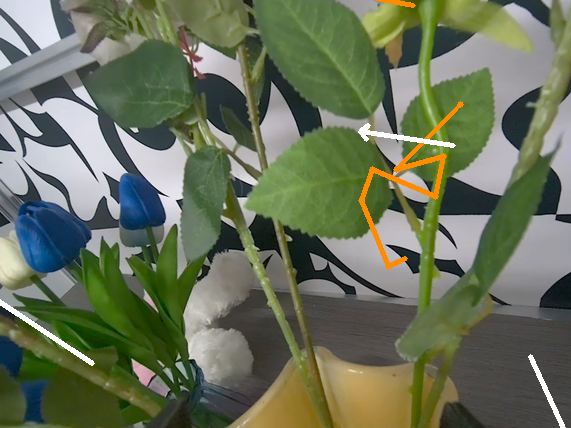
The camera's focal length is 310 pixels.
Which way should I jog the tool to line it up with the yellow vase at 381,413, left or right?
right
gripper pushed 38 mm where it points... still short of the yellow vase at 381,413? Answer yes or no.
yes
